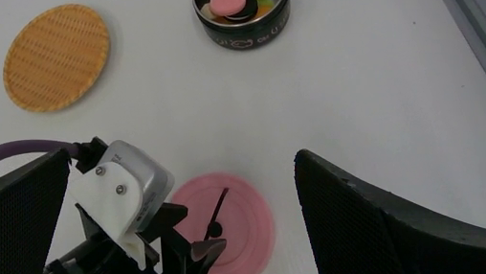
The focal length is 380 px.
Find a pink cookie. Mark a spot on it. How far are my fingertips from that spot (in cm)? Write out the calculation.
Where the fingertips would meet: at (178, 154), depth ≈ 14.9 cm
Pink cookie: at (227, 2), depth ≈ 45.8 cm
Forward = object depth - fingertip depth = 45.8 - 14.9 = 30.9 cm
Right of the fingertips ≈ 5.2 cm
Down from the fingertips ≈ -14.4 cm
Total distance = √(forward² + right² + down²) = √(30.9² + 5.2² + (-14.4)²) = 34.5 cm
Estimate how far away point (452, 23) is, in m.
0.423
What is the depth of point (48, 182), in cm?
12.6
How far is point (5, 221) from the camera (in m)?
0.096
